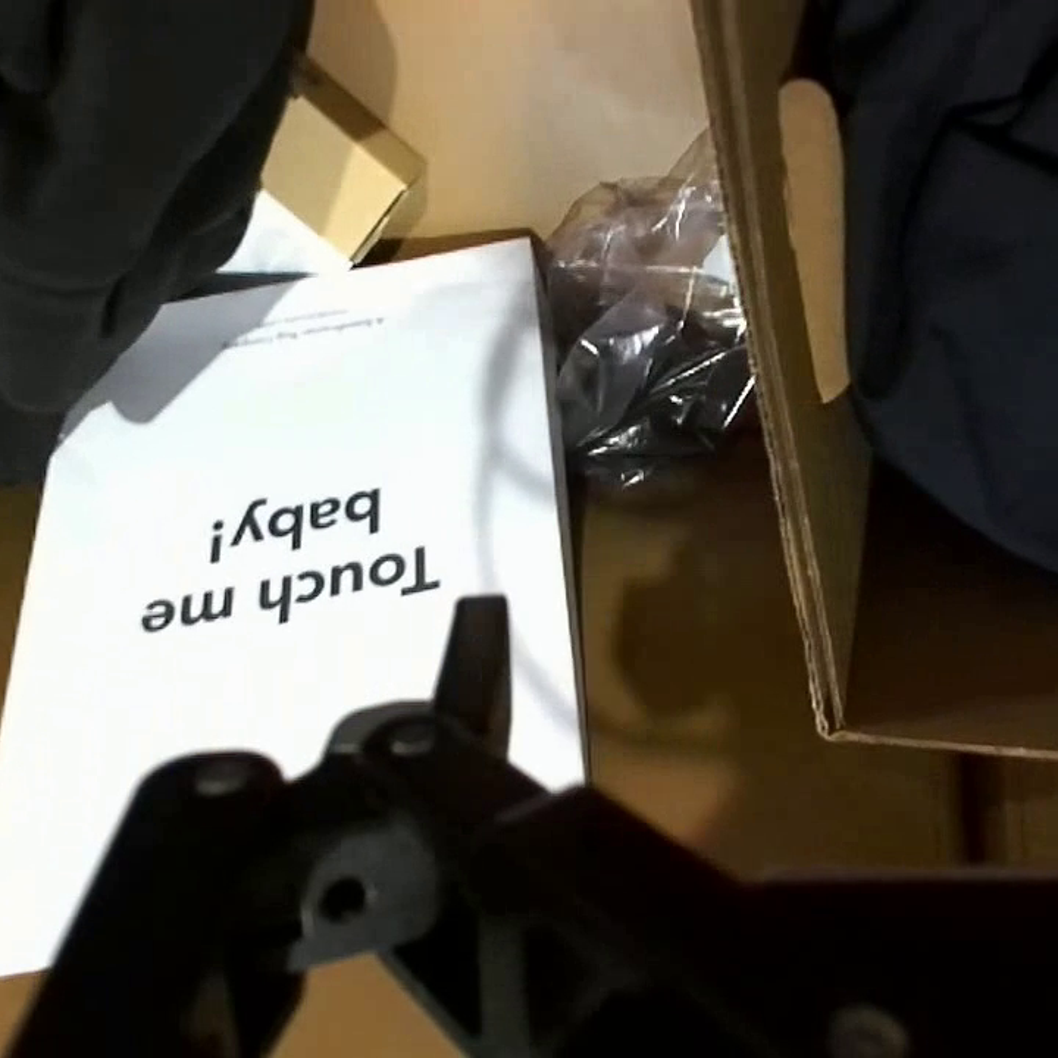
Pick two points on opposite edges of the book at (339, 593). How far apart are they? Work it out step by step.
True span ≈ 23.6 cm
Endpoints: (13, 653), (569, 551)
Apparent span = √((569 − 13)² + (653 − 551)²) = 565 px
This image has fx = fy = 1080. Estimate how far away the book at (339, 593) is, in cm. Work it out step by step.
Distance = focal length × true span ÷ apparent span = 1080 × 23.6 ÷ 565 = 45.1 cm
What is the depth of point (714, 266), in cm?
48.0
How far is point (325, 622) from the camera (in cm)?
43.1
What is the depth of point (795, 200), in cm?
31.2
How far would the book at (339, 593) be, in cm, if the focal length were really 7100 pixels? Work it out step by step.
Distance = focal length × true span ÷ apparent span = 7100 × 23.6 ÷ 565 = 296.6 cm
